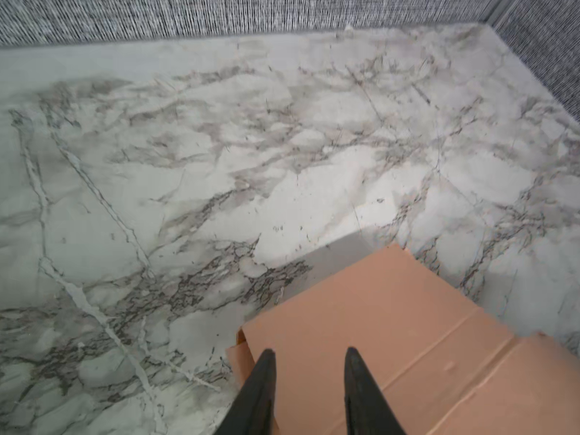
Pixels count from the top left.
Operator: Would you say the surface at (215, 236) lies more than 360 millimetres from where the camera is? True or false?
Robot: False
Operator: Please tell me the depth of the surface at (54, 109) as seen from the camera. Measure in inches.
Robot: Around 10 inches
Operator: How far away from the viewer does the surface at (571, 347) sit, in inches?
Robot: Around 9 inches
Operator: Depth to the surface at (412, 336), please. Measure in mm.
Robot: Around 142 millimetres
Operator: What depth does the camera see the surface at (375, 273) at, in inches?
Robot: Around 7 inches
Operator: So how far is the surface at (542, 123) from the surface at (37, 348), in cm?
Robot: Around 67 centimetres
